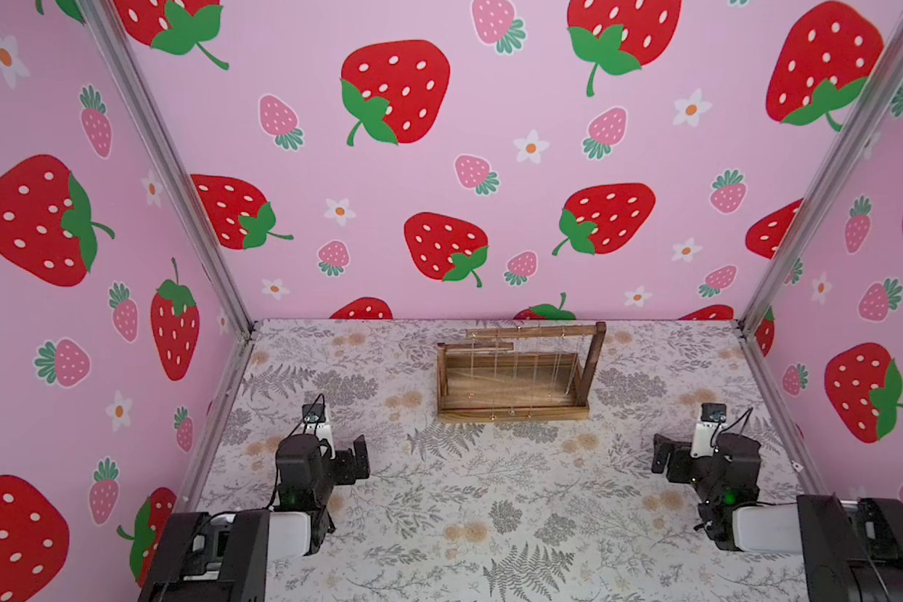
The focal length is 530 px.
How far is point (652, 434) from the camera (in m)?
1.055
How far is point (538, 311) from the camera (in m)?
1.253
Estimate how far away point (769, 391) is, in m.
1.169
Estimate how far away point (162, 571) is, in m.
0.475
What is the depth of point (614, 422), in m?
1.071
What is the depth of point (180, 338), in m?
1.017
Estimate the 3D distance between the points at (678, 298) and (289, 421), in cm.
90.7
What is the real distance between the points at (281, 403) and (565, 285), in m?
0.669
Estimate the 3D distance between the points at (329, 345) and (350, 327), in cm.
6.8
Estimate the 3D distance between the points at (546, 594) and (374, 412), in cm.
47.9
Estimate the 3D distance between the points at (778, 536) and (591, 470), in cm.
40.7
